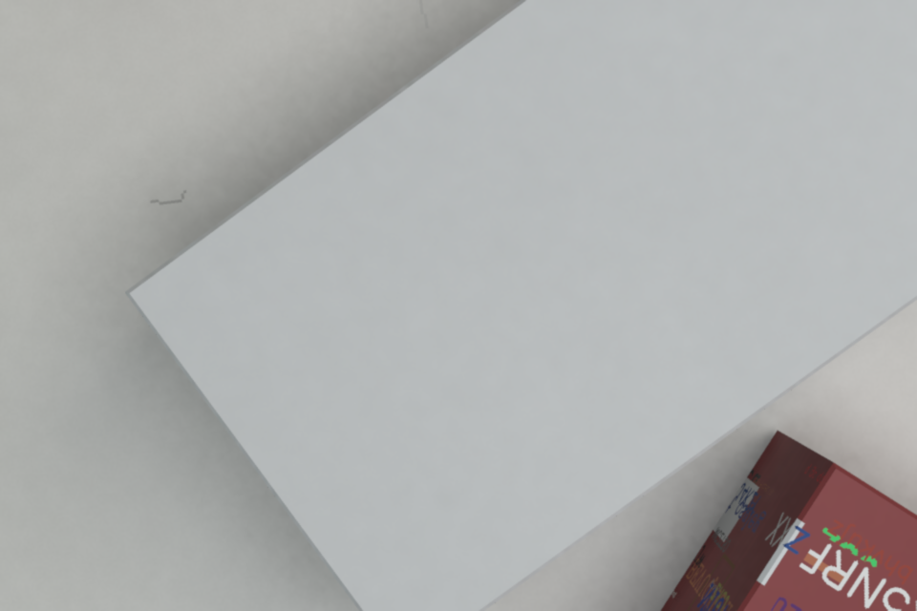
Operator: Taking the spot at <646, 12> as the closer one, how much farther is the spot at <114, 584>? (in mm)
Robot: 62
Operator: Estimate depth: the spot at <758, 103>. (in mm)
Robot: 241
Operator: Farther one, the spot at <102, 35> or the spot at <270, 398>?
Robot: spot at <102, 35>
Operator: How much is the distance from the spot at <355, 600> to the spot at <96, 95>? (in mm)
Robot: 133
